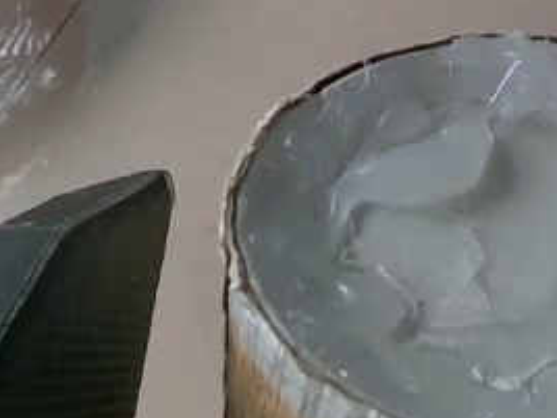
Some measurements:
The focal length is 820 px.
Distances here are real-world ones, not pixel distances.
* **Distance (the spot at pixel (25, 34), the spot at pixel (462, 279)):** 33 cm.
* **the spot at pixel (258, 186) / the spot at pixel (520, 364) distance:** 3 cm.
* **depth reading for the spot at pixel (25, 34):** 37 cm.
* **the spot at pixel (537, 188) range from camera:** 8 cm.
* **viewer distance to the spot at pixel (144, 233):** 9 cm.
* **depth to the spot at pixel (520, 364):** 7 cm.
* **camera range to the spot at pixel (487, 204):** 8 cm.
